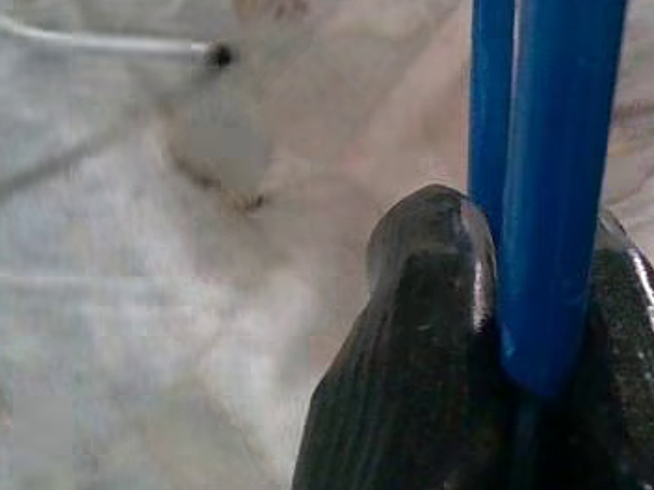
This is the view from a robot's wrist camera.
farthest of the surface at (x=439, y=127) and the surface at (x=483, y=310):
surface at (x=439, y=127)
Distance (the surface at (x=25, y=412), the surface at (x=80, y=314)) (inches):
4.1
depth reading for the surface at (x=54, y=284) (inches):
32.6
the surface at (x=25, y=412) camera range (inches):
31.0
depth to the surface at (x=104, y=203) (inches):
33.6
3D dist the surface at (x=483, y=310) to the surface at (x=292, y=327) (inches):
29.1
